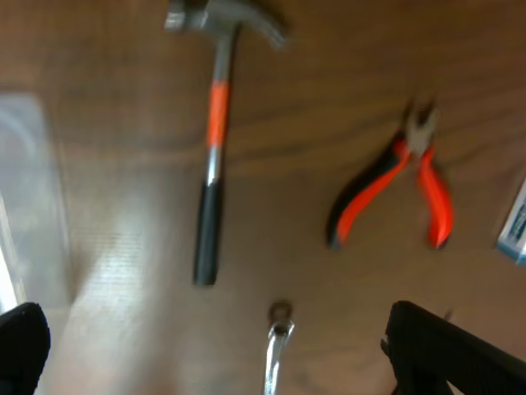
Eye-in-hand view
Prompt: How much reach is still needed along the approach axis to get level with the orange label near (219, 88)? Tell me briefly.
Response: Approximately 0.139m.

Prompt: what sideways move puts the gripper in line with the orange label near (219, 88)? Tell me briefly.
Response: Looks like 0.004m right.

